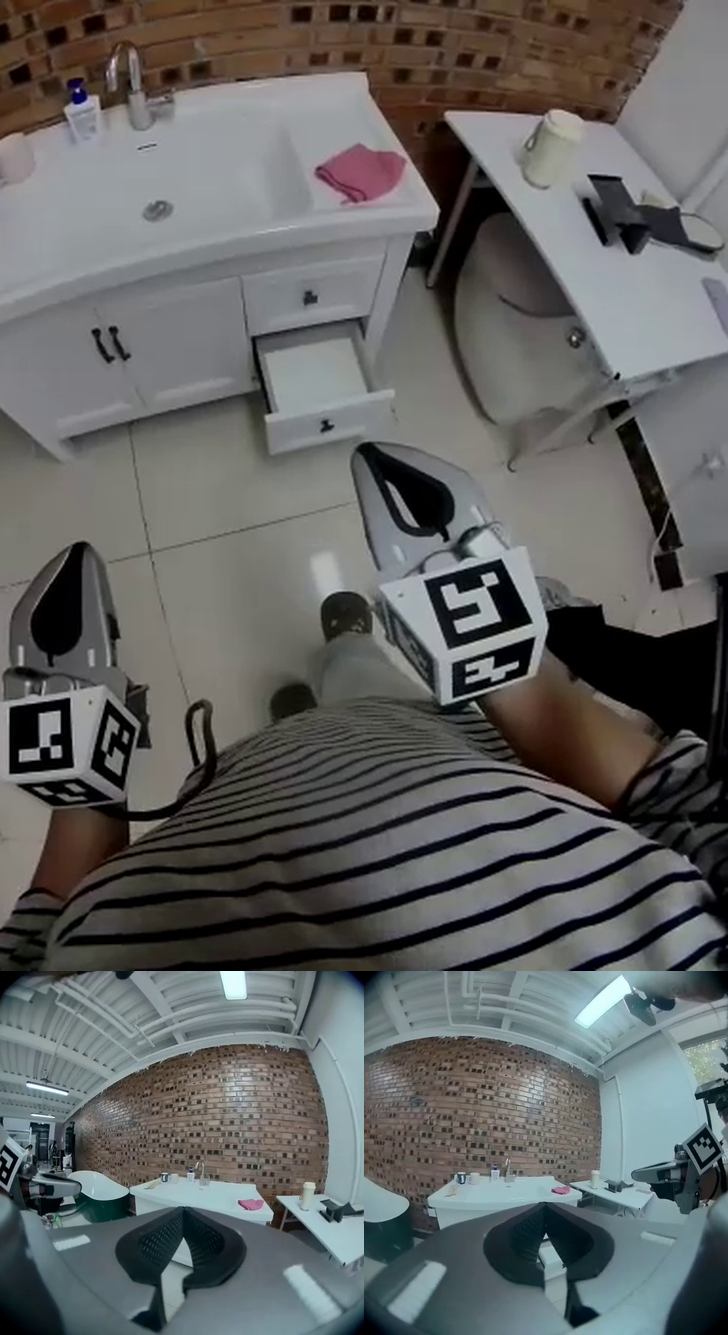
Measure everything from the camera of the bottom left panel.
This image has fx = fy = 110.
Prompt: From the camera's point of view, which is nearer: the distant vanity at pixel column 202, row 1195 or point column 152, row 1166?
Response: distant vanity at pixel column 202, row 1195

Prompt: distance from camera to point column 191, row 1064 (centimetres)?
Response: 113.0

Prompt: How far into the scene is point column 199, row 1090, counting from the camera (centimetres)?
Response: 109.2

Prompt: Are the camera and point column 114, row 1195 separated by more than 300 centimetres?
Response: No.

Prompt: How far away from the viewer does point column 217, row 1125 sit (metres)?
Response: 1.024

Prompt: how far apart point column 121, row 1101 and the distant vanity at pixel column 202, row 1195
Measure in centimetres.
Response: 191.7

